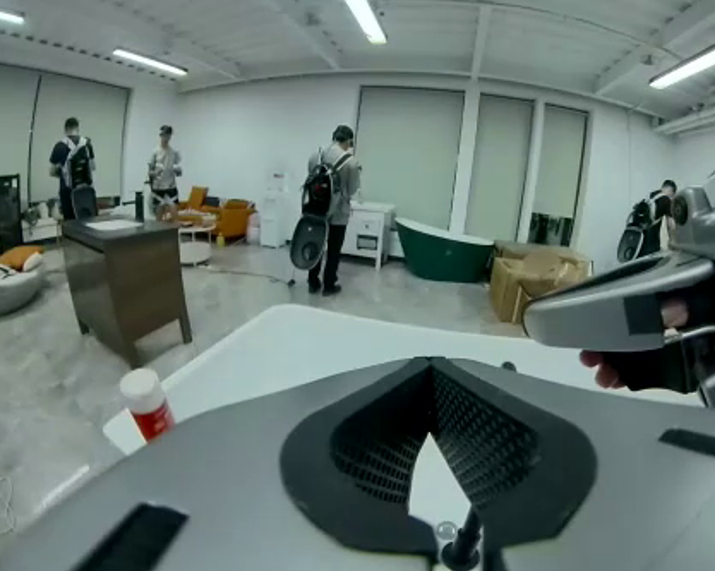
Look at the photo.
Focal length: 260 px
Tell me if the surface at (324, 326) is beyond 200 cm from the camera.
no
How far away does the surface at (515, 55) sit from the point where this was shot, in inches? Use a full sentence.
From the lens, the surface at (515, 55) is about 74.5 in away.
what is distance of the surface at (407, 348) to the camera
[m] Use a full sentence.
The distance from the camera to the surface at (407, 348) is 0.936 m.
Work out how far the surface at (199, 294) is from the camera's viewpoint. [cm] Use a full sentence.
The surface at (199, 294) has a depth from the camera of 234.8 cm.
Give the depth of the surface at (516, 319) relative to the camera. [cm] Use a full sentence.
The surface at (516, 319) appears at a camera distance of 209.9 cm.
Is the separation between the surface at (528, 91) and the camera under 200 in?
yes
